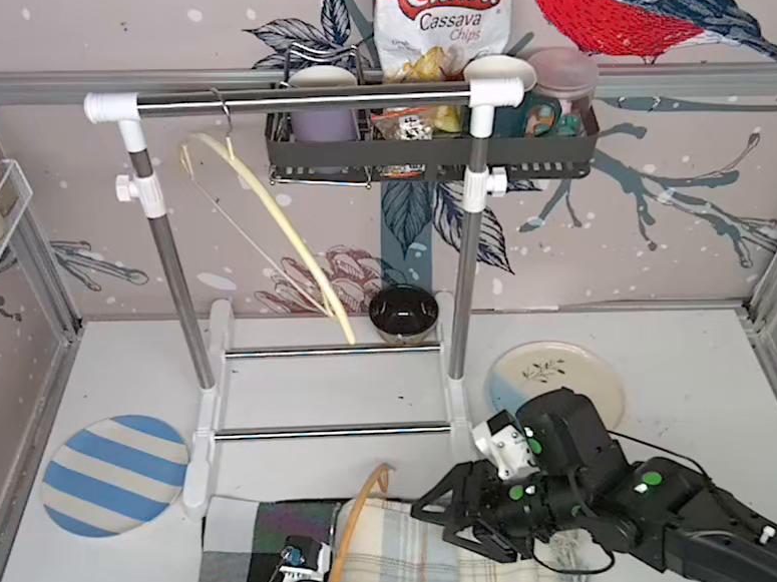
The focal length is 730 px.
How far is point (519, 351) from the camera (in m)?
1.162
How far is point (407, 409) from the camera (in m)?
1.098
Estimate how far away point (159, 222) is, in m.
0.844
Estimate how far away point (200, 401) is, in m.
1.079
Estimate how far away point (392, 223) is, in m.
1.176
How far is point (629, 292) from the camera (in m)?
1.283
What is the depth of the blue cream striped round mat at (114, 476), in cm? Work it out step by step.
True size ≈ 21.4 cm
Edges: (38, 476), (189, 476)
Size in the image = 189 - 38 = 151 px
Distance = focal length · true size / size in the image = 730 · 21.4 / 151 = 103.5 cm
